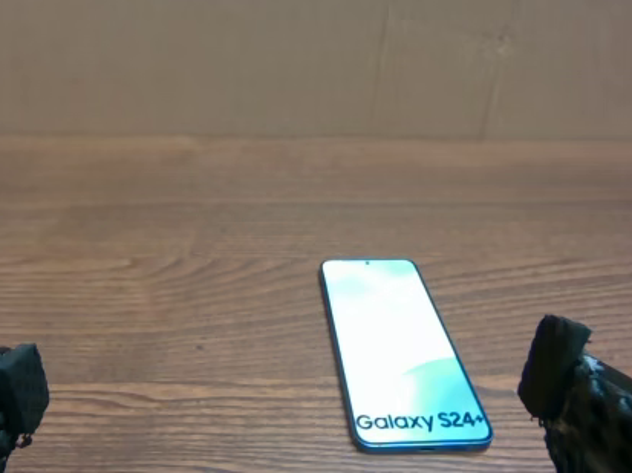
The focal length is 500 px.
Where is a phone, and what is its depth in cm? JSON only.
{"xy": [413, 406], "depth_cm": 27.9}
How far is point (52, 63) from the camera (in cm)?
55.2
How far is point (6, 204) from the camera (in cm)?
46.5
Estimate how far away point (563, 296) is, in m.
0.37
